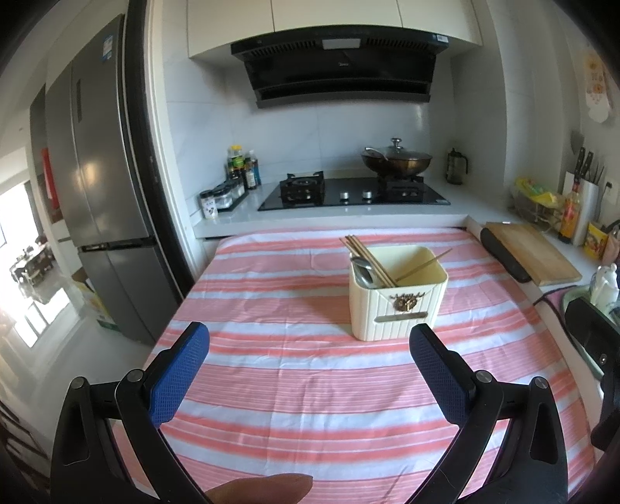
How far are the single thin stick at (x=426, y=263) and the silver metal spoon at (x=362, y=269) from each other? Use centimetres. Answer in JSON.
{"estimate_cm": 12.2}
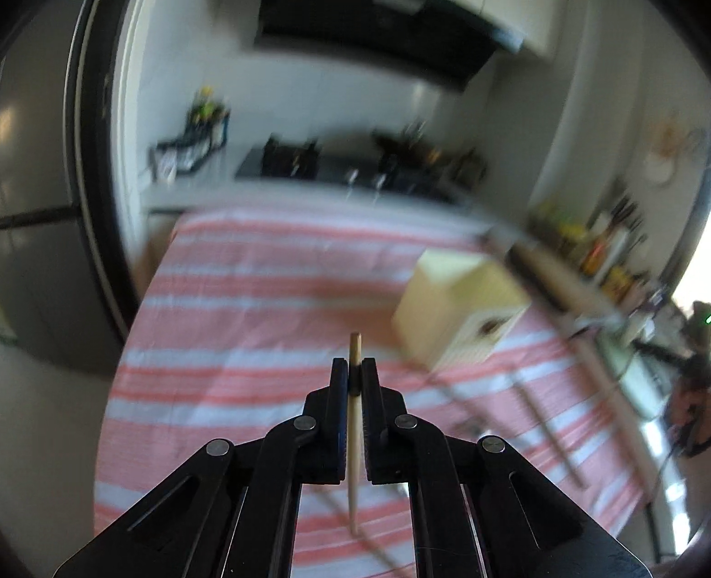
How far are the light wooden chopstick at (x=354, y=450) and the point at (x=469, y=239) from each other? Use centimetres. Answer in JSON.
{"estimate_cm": 83.1}
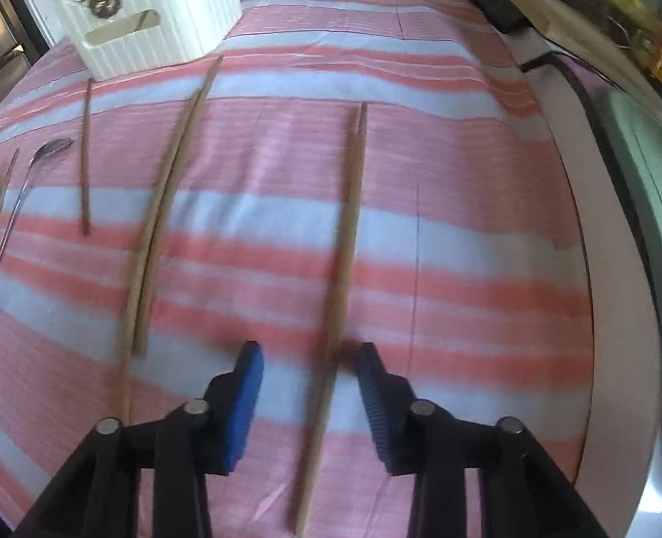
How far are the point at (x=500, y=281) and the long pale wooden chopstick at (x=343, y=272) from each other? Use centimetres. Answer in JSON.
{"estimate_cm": 7.9}
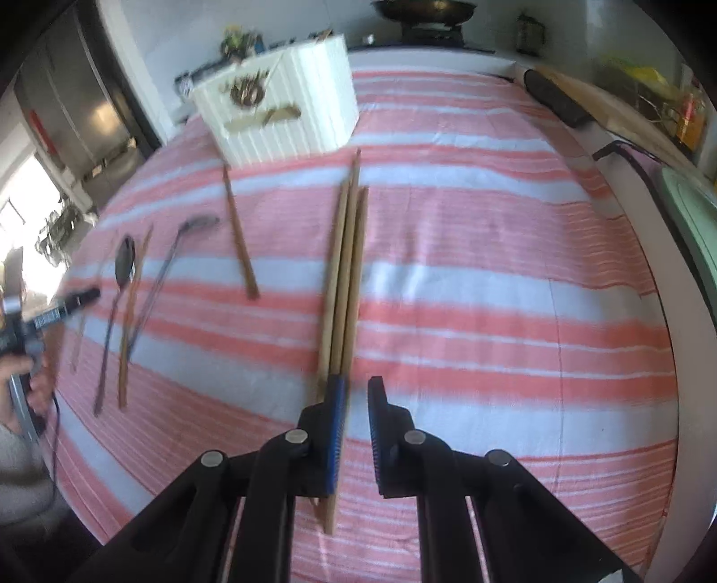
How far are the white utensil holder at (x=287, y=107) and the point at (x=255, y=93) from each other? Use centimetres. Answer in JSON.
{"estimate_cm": 3.7}
